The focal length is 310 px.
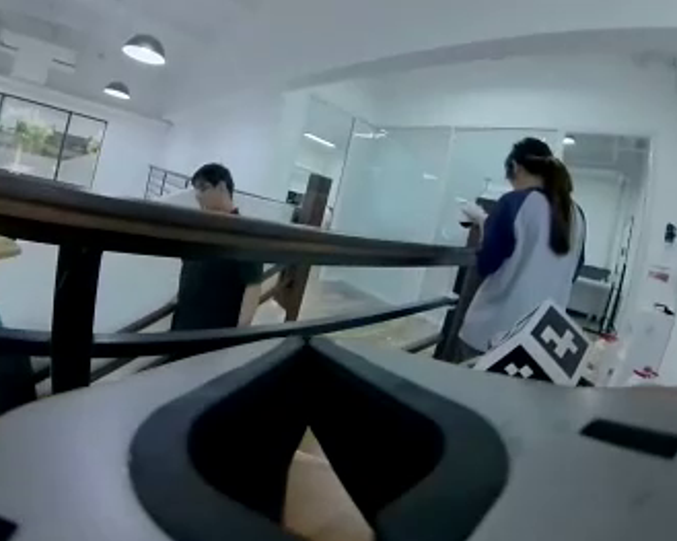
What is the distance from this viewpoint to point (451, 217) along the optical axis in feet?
11.713

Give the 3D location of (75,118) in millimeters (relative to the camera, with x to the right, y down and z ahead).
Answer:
(-5053, -2648, 4239)

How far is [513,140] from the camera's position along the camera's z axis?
302.1cm

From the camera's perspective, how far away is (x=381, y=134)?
13.649ft

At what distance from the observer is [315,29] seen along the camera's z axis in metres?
2.259

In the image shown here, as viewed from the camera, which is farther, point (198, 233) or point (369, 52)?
point (369, 52)

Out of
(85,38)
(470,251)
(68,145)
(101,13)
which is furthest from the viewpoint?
(68,145)

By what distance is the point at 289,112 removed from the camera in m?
3.171

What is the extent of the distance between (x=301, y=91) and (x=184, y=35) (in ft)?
8.421

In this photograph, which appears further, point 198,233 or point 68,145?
point 68,145

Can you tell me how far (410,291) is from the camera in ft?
11.963

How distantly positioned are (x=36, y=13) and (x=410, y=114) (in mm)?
6402

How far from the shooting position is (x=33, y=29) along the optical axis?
107.26 inches

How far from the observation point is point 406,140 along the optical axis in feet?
12.899

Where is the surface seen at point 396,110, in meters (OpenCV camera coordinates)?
(0.844, -2.174, 3.898)

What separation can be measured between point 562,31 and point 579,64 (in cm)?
177.6

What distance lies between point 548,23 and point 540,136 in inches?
79.13

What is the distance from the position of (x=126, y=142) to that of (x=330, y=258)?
19.869ft

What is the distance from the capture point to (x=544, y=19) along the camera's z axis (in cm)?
112.4

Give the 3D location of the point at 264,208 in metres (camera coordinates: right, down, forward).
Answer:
(-0.561, -0.457, 2.284)

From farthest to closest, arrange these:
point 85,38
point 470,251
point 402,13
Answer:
point 85,38, point 402,13, point 470,251

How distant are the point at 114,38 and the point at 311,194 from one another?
5.022m
